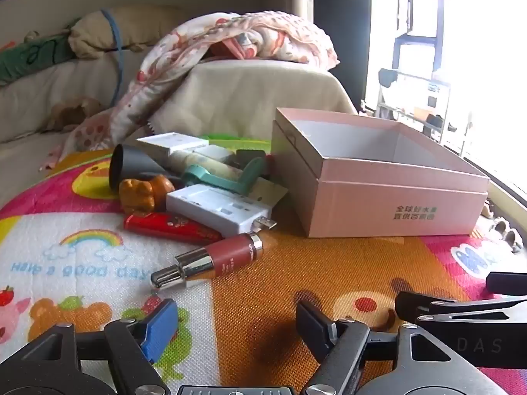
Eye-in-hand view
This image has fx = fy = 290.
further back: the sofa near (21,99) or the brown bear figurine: The sofa
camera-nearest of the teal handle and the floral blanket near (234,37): The teal handle
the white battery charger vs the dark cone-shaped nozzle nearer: The white battery charger
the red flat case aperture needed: 20mm
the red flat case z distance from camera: 219mm
